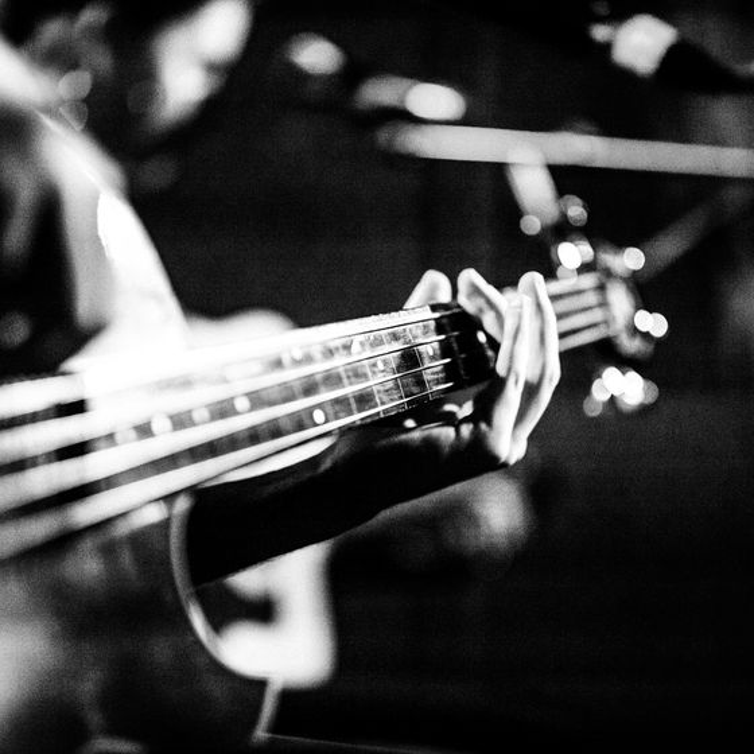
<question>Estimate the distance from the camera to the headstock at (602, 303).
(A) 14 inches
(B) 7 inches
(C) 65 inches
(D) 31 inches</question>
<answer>D</answer>
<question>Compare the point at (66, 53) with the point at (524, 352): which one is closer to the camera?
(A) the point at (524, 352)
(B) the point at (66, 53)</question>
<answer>A</answer>
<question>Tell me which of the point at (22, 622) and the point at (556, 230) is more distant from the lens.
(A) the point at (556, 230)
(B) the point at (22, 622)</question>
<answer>A</answer>
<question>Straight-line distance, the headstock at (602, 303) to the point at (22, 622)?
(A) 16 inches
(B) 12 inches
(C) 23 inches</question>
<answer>A</answer>
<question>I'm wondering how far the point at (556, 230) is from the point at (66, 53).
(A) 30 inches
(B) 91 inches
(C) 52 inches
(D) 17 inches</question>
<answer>D</answer>
